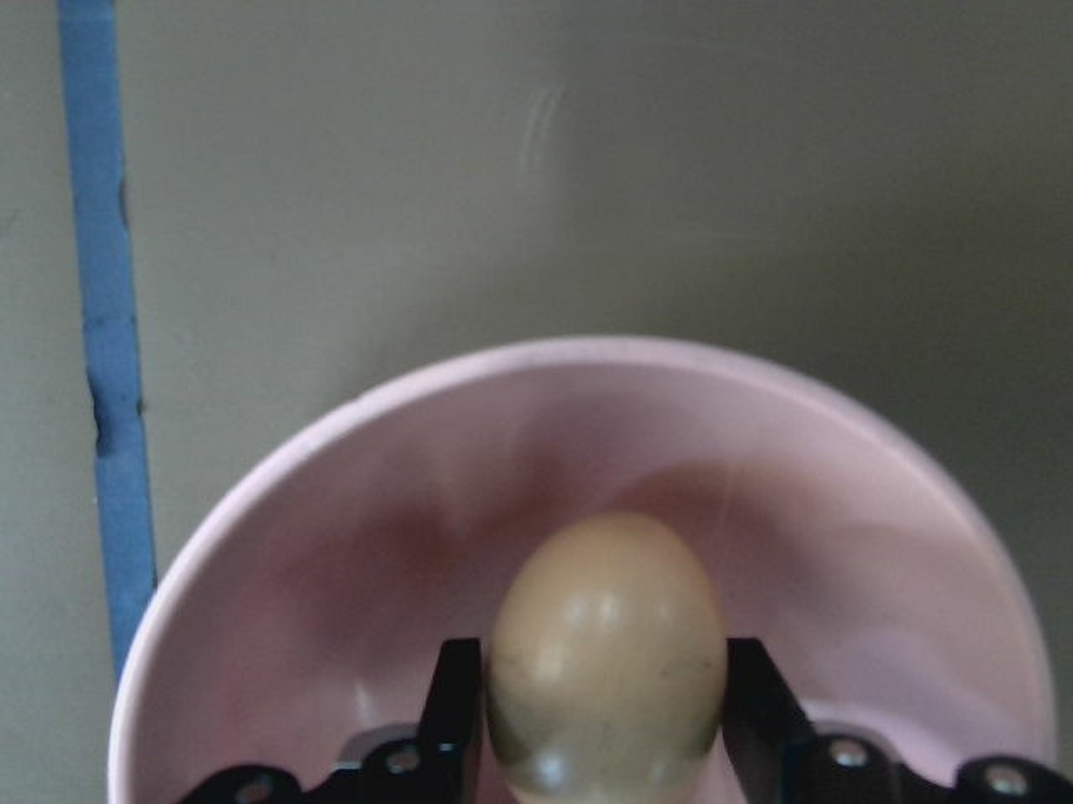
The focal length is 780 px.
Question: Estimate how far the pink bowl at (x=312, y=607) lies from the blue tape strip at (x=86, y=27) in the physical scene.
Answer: Straight line: 4.3 inches.

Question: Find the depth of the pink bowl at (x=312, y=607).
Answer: Looks like 5.1 inches.

